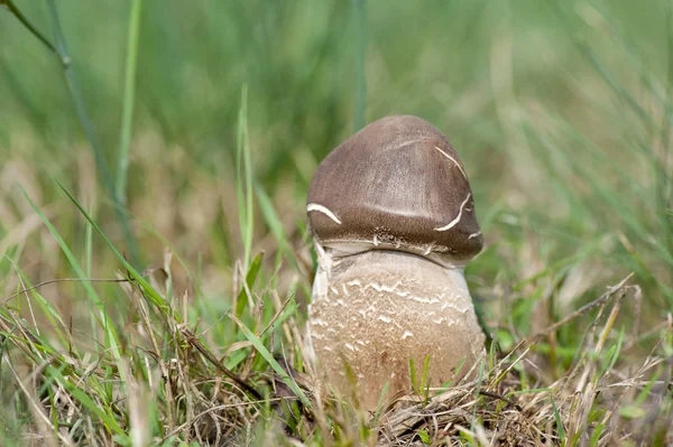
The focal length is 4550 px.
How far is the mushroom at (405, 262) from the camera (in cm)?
109.7
